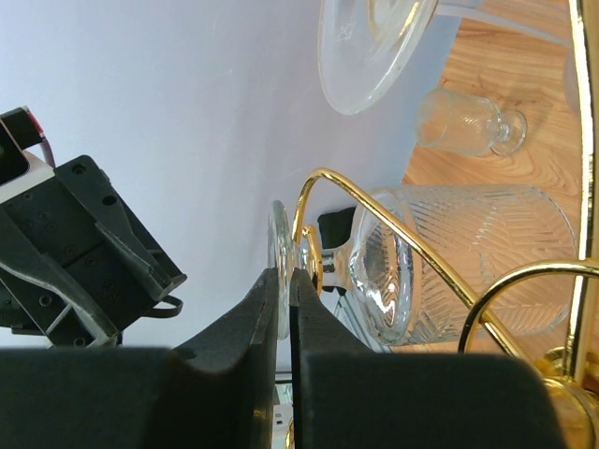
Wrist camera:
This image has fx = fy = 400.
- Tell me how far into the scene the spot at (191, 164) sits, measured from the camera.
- Around 666 millimetres
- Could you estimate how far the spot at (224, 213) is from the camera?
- Around 728 millimetres
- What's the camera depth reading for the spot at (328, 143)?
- Around 702 millimetres
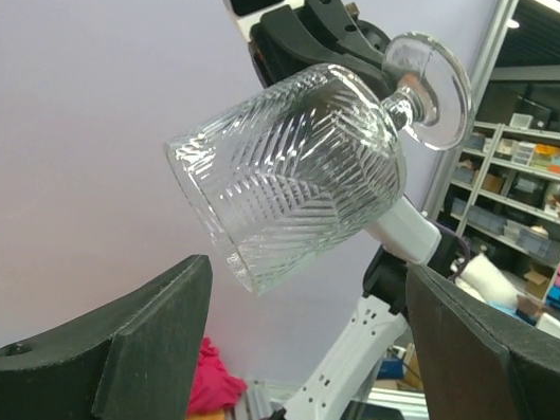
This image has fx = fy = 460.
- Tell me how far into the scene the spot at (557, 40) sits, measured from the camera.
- Around 4072 millimetres
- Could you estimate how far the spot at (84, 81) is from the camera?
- Around 707 millimetres
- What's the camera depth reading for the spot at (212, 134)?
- Around 152 millimetres
